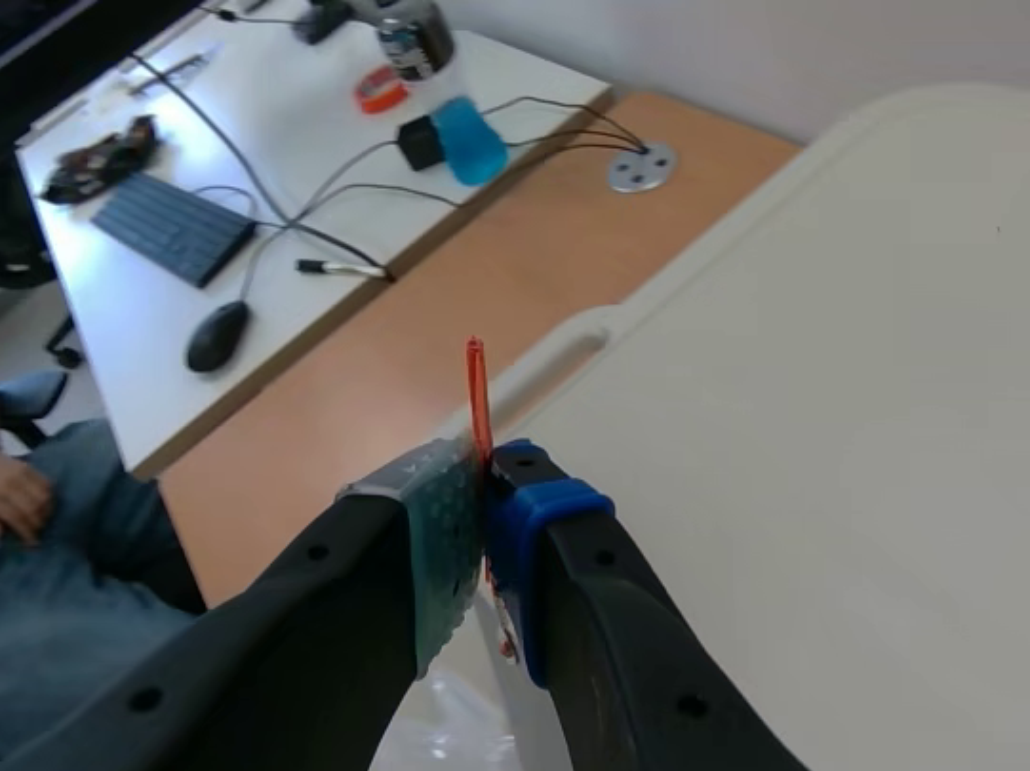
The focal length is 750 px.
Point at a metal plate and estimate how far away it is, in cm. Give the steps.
Pixel: (634, 172)
Edges: (610, 181), (674, 156)
Size in the image = sqrt((674 - 610)^2 + (181 - 156)^2) = 69 px
Physical size: about 7.1 cm
Depth = focal length * physical size / size in the image = 750 * 7.1 / 69 = 77.2 cm
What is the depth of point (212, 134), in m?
1.204
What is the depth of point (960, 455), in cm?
28.2
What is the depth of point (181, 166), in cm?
117.7
